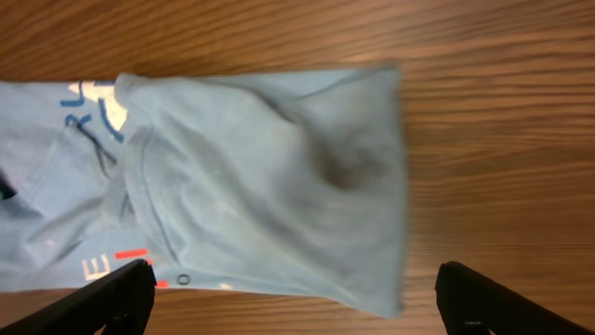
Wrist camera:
Query: How far off is pixel <337, 302> from whoever took this picture?
[a] 0.26 m
[b] 0.47 m
Result: a
Query: I'd like to know which is nearer the camera: pixel <91, 235> or pixel <512, 132>.
[a] pixel <512, 132>
[b] pixel <91, 235>
Result: a
Query: From this vantage point, how far off is pixel <56, 208>?
[a] 0.29 m
[b] 0.16 m
[c] 0.52 m
Result: a
Query: Now find how far pixel <91, 235> is from pixel <337, 302>.
[a] 0.25 m
[b] 0.11 m
[c] 0.17 m
Result: a
